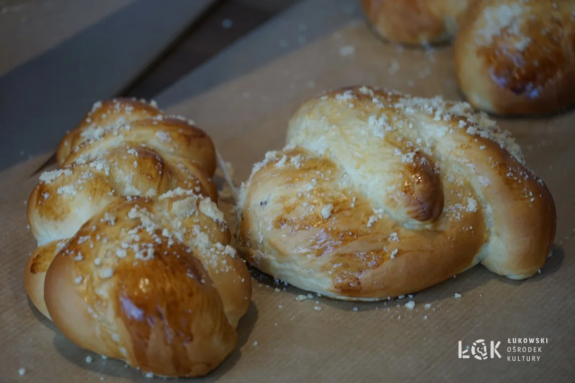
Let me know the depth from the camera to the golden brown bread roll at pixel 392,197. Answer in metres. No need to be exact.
It's 0.35 m away.
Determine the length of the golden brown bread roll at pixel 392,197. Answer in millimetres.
120 mm.
